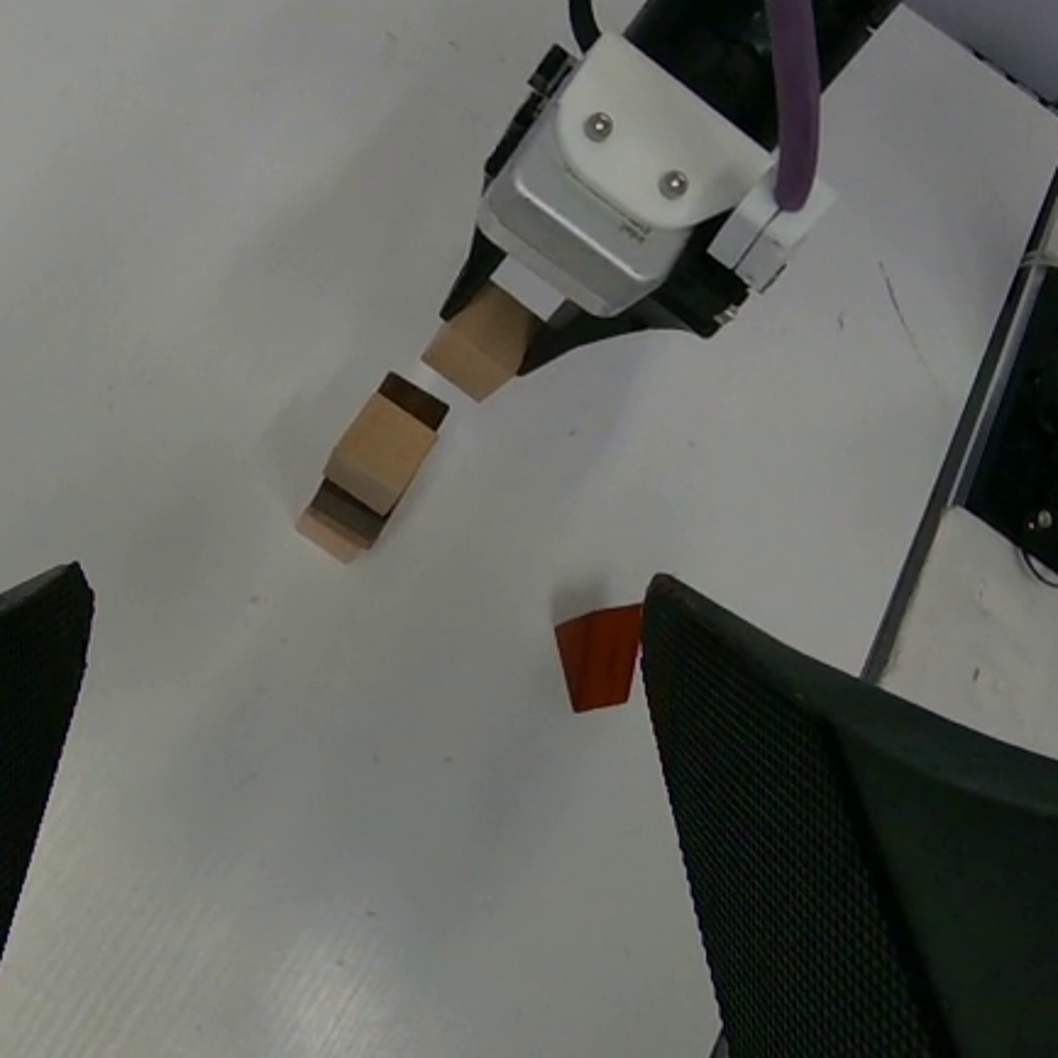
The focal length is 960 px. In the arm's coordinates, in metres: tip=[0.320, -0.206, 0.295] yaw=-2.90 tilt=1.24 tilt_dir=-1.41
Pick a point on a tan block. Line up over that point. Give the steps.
Tan block: pixel (480, 348)
Spot straight below the gripper: (243, 737)
Gap right in the image ~ 0.070 m
Gap up in the image ~ 0.131 m
Image right, in the arm's axes = (cos(yaw), sin(yaw)) = (cos(-2.90), sin(-2.90)) = (-0.971, -0.239)
Image up, in the arm's axes = (-sin(yaw), cos(yaw)) = (0.239, -0.971)
Move = gap right * image right + gap up * image up = 0.070 * (-0.971, -0.239) + 0.131 * (0.239, -0.971) = (-0.037, -0.144) m
Target = tip + move = (0.320, -0.206) + (-0.037, -0.144) = (0.283, -0.350) m
Length of the move = sqrt((-0.037)**2 + (-0.144)**2) = 0.149 m
Already lined up (within 0.02 m)? 0.149 >= 0.02, so no
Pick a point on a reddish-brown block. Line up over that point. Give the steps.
Reddish-brown block: pixel (599, 643)
Spot straight below the gripper: (243, 737)
Gap right in the image ~ 0.156 m
Gap up in the image ~ 0.043 m
Image right, in the arm's axes = (cos(yaw), sin(yaw)) = (cos(-2.90), sin(-2.90)) = (-0.971, -0.239)
Image up, in the arm's axes = (-sin(yaw), cos(yaw)) = (0.239, -0.971)
Move = gap right * image right + gap up * image up = 0.156 * (-0.971, -0.239) + 0.043 * (0.239, -0.971) = (-0.141, -0.079) m
Target = tip + move = (0.320, -0.206) + (-0.141, -0.079) = (0.179, -0.285) m
Length of the move = sqrt((-0.141)**2 + (-0.079)**2) = 0.162 m
Already lined up (within 0.02 m)? 0.162 >= 0.02, so no
